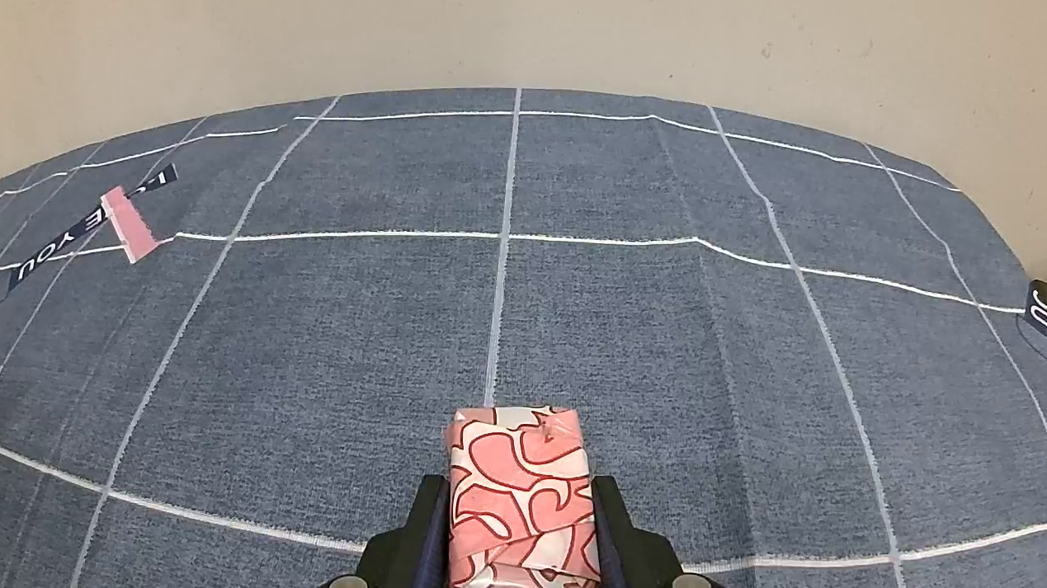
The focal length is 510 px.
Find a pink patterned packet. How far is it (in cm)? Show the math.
Location: (521, 486)
Edge pixels: (450, 516), (592, 514)
Size in pixels = √((592 − 450)² + (516 − 514)²) = 142 px
Actual size ≈ 2.9 cm
Depth = focal length × actual size ÷ size in pixels = 510 × 2.9 ÷ 142 = 10.4 cm
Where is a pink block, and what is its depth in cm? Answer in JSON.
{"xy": [136, 237], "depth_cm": 21.0}
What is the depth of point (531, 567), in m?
0.095
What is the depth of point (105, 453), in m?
0.132
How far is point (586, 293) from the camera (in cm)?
17.6
